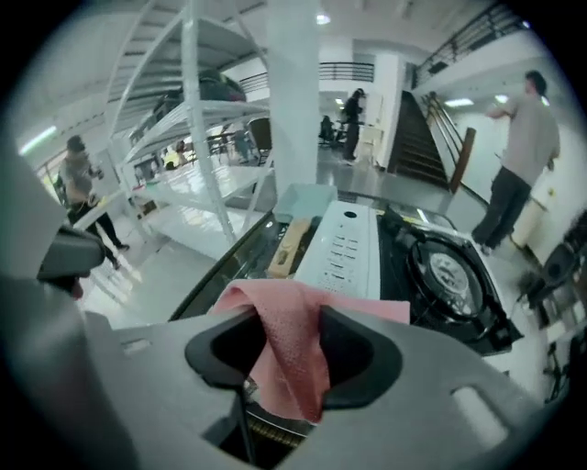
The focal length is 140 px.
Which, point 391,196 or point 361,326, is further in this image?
point 391,196

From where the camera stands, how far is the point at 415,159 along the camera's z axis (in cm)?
199.6

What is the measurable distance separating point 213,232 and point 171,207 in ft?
4.459

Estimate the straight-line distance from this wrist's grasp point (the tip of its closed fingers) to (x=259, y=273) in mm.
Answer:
128

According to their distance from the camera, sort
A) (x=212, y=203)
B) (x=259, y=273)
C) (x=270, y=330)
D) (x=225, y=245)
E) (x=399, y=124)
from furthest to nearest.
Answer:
1. (x=399, y=124)
2. (x=225, y=245)
3. (x=212, y=203)
4. (x=259, y=273)
5. (x=270, y=330)

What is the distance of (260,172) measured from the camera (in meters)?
0.855

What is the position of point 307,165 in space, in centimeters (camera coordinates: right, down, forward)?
(7.9, -45.2, 83.1)

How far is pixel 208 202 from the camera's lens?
0.562 meters

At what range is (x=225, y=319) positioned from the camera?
6.4 cm

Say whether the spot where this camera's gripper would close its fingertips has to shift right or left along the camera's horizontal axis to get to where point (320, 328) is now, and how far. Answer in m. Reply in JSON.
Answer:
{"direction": "right", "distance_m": 0.025}

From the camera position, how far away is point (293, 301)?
0.311ft

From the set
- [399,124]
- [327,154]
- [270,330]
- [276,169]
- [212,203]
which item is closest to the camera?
[270,330]

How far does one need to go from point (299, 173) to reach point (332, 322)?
893 mm

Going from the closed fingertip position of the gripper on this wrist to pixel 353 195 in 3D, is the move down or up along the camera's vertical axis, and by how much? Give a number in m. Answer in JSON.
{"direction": "up", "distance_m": 0.205}

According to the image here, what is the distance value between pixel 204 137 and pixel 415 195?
2.408 meters

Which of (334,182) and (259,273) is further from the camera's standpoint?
(334,182)

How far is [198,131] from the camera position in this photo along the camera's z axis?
1.122 ft

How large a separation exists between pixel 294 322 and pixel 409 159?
10.929 ft

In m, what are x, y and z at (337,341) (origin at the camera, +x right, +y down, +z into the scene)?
(0.025, 0.065, 0.070)

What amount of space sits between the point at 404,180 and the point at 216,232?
288.0 centimetres

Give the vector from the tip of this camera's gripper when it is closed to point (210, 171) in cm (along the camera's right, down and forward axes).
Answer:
(-31.5, -29.7, 33.8)

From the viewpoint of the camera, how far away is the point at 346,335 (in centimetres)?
6.4

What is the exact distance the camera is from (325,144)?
3.546 metres

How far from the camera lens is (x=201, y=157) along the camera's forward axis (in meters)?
0.398

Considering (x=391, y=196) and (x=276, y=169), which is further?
(x=391, y=196)

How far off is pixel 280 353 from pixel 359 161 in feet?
11.143

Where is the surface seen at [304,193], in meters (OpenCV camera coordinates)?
(0.033, -0.149, 0.470)
